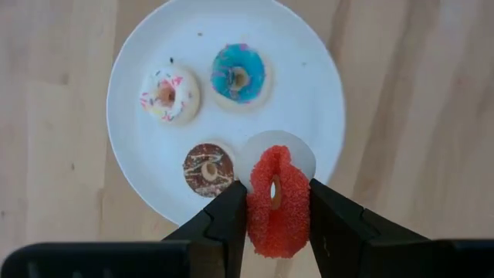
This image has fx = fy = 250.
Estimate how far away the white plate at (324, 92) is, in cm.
20.5
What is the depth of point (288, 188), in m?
0.091
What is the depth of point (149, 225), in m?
0.252
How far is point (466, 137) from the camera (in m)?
0.188
